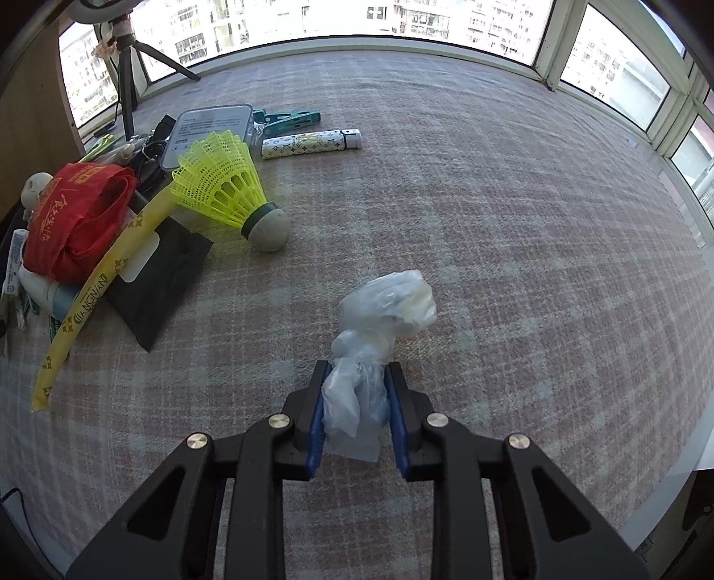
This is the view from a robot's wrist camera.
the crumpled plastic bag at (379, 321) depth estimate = 108 millimetres
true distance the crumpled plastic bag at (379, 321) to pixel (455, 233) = 95 millimetres
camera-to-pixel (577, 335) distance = 139 millimetres
